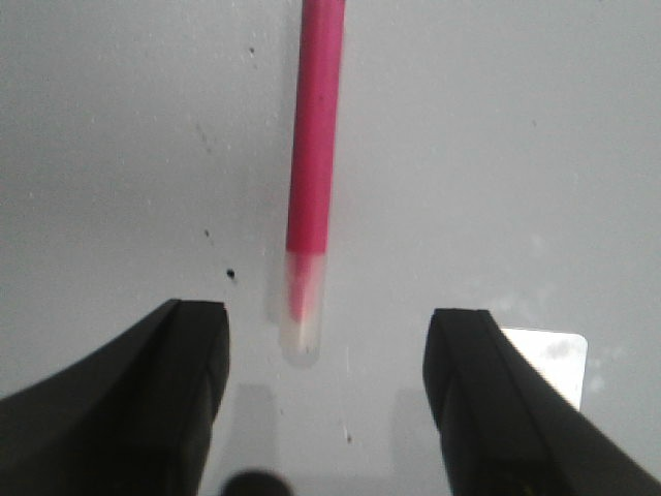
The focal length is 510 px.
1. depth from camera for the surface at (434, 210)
About 0.201 m.
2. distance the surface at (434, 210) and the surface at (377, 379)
Estimated: 0.072 m.
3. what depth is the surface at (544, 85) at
It's about 0.200 m away.
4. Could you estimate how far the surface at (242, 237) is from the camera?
About 0.200 m.
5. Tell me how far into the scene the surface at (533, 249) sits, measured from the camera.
0.202 m, roughly.
